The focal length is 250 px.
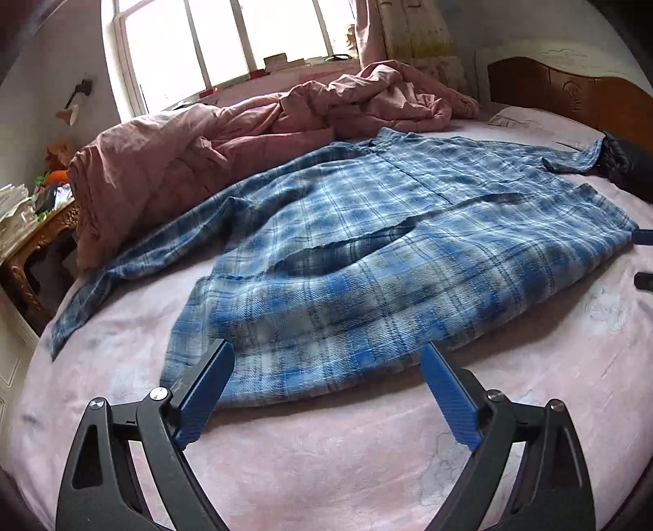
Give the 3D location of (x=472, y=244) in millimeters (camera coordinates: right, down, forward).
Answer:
(114, -21, 167)

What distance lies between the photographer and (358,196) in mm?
343

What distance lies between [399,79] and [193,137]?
77.4 cm

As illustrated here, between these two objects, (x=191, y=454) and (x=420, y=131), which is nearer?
(x=191, y=454)

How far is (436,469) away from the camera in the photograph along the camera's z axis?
0.266 feet

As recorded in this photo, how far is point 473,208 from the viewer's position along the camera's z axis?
253 mm

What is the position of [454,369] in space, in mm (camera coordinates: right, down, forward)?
(49, 37, 80)

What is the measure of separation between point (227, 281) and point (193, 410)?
0.15 m

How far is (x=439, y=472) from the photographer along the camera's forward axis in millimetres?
79

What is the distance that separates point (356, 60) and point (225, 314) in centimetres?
141.1

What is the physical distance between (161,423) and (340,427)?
3.58 inches

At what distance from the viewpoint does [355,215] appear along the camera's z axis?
0.29 meters

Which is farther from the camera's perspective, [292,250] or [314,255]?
[292,250]

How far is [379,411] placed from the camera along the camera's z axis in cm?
11.5

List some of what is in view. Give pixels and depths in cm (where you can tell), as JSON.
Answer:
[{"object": "bed", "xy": [327, 470], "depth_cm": 9.4}, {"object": "dark garment", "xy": [629, 168]}]

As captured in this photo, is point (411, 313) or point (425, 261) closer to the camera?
point (411, 313)

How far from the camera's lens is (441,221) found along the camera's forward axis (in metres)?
0.24

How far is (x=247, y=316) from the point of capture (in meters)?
0.17
